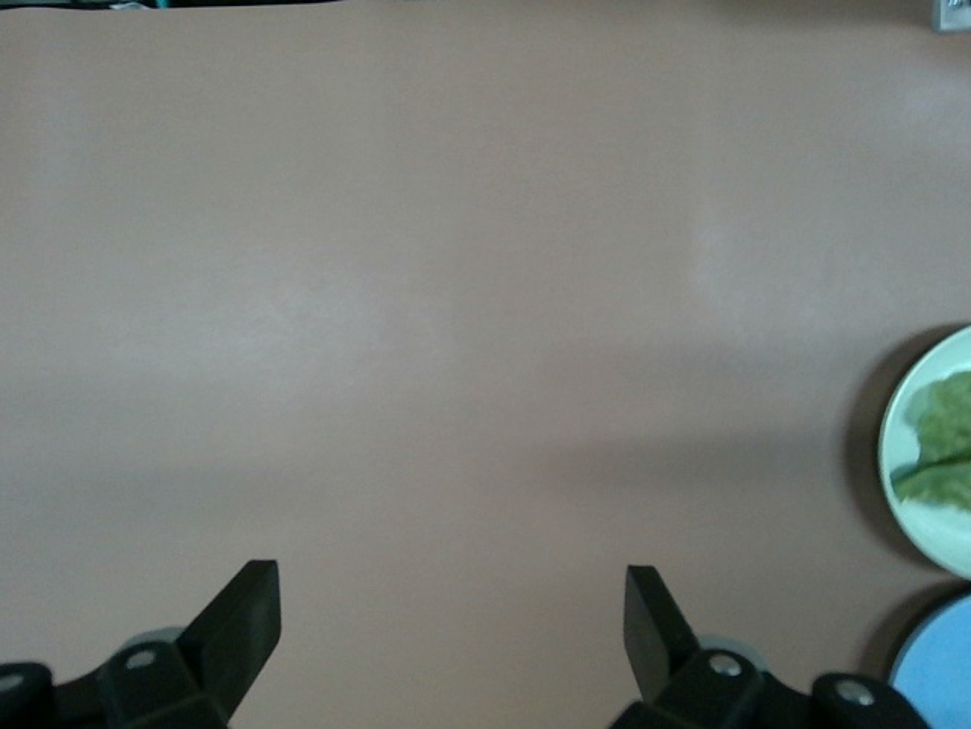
How far must I translate sideways so my jaws align with the mint plate at pixel (929, 362)? I need it in mm. 340 millimeters to the right
How far must you still advance to be level with the mint plate at pixel (929, 362)? I need it in mm. 279 millimeters
As the gripper's camera sees it, which way, up or down, to aim at the mint plate at pixel (929, 362)? Up
